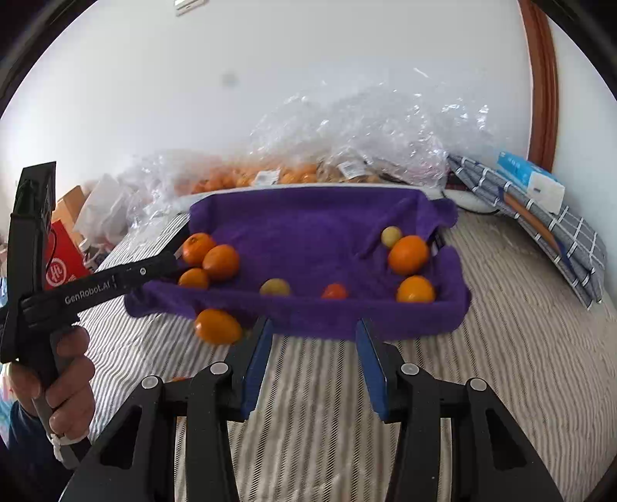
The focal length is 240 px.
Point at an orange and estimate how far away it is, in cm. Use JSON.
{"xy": [408, 256], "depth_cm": 20.4}
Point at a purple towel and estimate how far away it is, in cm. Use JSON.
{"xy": [313, 238], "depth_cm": 29.0}
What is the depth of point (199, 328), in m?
0.18
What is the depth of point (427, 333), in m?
0.17
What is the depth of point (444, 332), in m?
0.18
